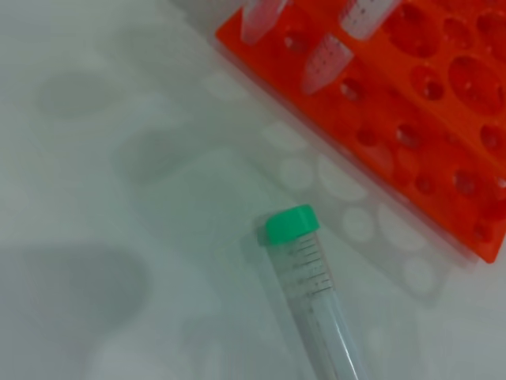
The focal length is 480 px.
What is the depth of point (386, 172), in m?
0.224
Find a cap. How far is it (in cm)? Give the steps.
Position in the image: (290, 224)
Edges: (283, 211), (295, 238)
Span in pixels = sqrt((295 - 283)**2 + (238 - 211)**2) = 30 px
Actual span ~ 1.2 cm
Distance = focal length * actual span / span in pixels = 480 * 1.2 / 30 = 19.2 cm
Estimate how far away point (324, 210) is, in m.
0.215
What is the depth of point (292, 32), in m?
0.234
